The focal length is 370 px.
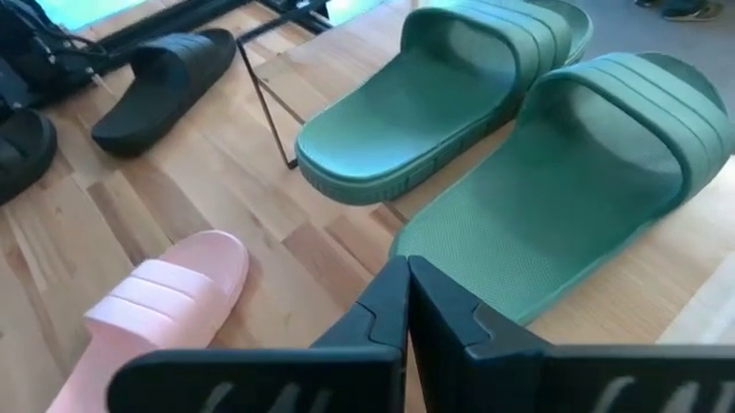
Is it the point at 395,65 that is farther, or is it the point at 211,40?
the point at 211,40

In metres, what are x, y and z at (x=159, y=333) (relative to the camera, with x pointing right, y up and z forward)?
(-0.172, -0.101, 0.294)

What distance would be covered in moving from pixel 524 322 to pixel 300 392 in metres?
0.171

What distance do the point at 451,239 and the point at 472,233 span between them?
0.012 meters

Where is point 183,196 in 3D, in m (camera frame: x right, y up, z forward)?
(-0.231, 0.012, 0.445)

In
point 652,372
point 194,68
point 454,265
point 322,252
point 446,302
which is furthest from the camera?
point 194,68

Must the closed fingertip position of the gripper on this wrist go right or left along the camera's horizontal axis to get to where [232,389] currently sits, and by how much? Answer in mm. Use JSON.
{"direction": "left", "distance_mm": 24}

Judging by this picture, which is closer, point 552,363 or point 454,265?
point 552,363

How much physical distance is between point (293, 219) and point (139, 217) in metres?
0.185

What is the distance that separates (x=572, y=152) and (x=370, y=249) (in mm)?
218

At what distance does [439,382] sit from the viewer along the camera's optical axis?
0.072 metres

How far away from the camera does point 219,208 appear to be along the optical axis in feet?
1.415

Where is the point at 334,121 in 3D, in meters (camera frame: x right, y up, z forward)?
(-0.027, 0.056, 0.246)

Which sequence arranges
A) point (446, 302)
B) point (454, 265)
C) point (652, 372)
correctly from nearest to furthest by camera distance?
point (652, 372) < point (446, 302) < point (454, 265)

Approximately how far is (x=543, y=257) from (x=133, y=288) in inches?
12.62

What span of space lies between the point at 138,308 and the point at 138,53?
37.8cm

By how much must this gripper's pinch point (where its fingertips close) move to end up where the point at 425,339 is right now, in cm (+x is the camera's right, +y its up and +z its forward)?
(0.1, -1.1, -2.7)

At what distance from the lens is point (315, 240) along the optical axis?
399 millimetres

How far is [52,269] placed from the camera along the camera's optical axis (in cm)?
40.2

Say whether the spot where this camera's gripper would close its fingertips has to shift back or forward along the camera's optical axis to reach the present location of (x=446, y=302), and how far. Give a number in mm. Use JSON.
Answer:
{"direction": "back", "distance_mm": 35}

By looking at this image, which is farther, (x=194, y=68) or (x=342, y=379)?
(x=194, y=68)

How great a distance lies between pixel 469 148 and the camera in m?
0.259

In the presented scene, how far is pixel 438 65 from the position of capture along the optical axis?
28.4 cm

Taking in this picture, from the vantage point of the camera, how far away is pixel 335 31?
1.167ft

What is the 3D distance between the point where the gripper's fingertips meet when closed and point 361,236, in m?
0.290

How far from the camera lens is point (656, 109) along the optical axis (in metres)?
0.192

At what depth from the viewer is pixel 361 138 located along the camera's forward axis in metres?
0.240
